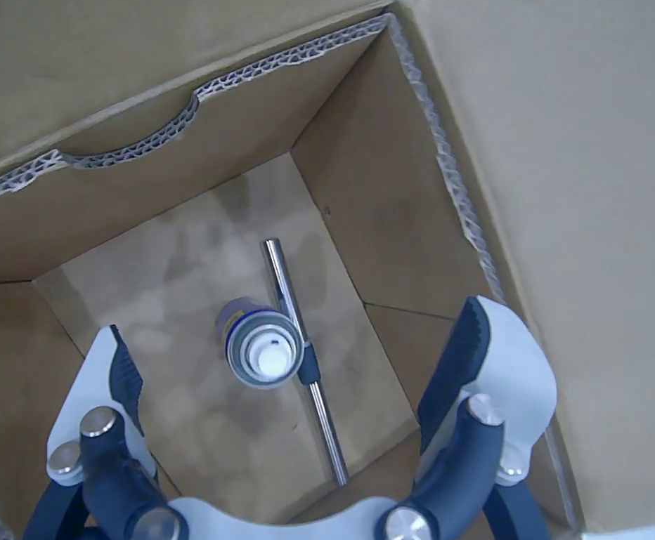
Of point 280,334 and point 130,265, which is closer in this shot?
point 280,334

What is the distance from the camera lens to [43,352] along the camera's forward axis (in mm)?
192

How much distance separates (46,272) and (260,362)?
0.184 metres

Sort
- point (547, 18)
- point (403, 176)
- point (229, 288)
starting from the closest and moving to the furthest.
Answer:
point (547, 18) → point (403, 176) → point (229, 288)

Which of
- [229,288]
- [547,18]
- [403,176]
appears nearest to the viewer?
[547,18]

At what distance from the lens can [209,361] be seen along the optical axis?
265mm

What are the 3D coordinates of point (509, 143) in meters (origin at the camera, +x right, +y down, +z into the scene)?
(0.076, -0.052, 0.149)

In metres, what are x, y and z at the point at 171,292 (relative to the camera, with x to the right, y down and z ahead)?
(-0.125, 0.020, 0.253)

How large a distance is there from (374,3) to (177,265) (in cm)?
21.0

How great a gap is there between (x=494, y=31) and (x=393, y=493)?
1.061 feet

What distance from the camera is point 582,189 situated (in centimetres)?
14.9

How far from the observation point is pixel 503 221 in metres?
0.158

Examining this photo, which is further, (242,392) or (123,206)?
(242,392)

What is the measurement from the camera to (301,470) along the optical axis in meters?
0.295

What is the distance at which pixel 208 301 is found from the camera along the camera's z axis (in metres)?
0.264

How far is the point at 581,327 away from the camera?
0.166 m

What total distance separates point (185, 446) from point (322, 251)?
0.199 metres

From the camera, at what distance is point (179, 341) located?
10.07 inches

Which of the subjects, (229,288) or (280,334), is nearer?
(280,334)

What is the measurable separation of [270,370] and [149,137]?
4.86 inches

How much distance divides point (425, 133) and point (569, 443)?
181 millimetres

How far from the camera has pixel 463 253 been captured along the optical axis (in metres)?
0.173

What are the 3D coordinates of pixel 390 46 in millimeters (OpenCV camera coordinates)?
(26, -96, 149)
